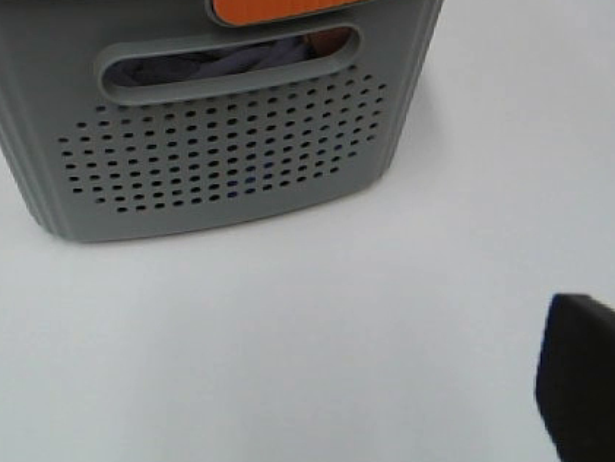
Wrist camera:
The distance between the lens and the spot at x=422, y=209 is 45.3 cm.
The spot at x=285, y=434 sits 36.6 cm from the camera.
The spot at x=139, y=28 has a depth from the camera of 28.4 cm.
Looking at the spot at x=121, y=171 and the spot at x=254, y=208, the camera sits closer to the spot at x=121, y=171.
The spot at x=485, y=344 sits 40.3 cm from the camera.
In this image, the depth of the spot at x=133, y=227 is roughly 40.7 cm.
